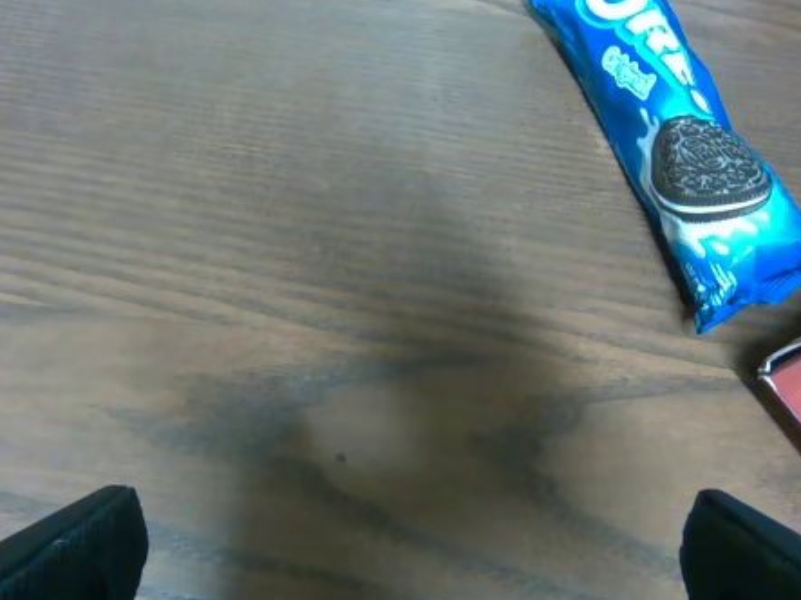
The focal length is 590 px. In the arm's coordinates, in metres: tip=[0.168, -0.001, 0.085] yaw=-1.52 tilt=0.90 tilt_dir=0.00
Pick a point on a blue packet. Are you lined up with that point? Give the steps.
Blue packet: at (749, 248)
Going straight down, the gripper lands at: (385, 552)
Gap right in the image ≈ 0.120 m
Gap up in the image ≈ 0.094 m
Image right, in the arm's axes = (cos(yaw), sin(yaw)) = (cos(-1.52), sin(-1.52)) = (0.051, -0.999)
Image up, in the arm's axes = (-sin(yaw), cos(yaw)) = (0.999, 0.051)
Move = gap right * image right + gap up * image up = 0.120 * (0.051, -0.999) + 0.094 * (0.999, 0.051) = (0.100, -0.115) m
New position = tip + move = (0.168, -0.001) + (0.100, -0.115) = (0.268, -0.116) m
Length of the move = sqrt(0.100^2 + (-0.115)^2) = 0.152 m
Lined up (within 0.02 m)? 0.152 >= 0.02, so no
